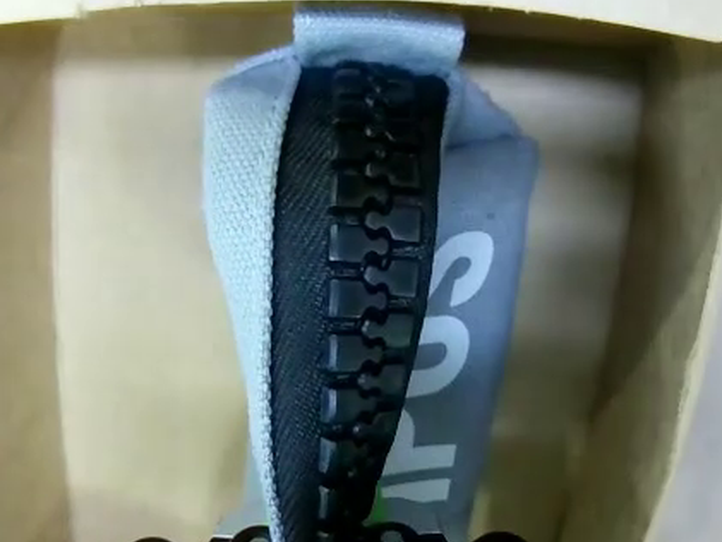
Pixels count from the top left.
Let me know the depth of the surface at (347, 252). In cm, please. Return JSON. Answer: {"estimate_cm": 8.0}
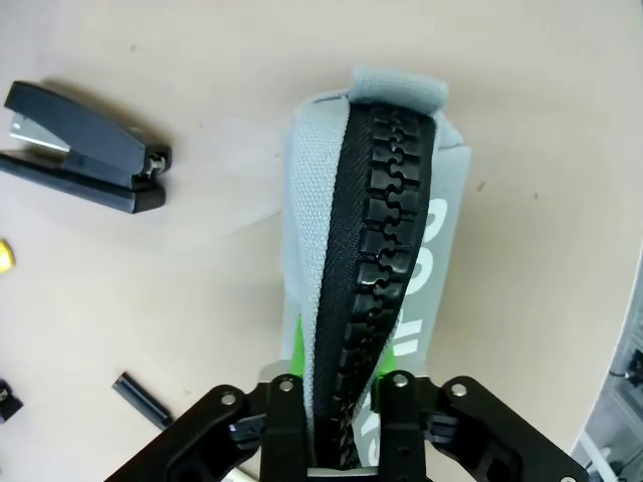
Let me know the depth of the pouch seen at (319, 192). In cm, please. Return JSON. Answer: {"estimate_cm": 8.7}
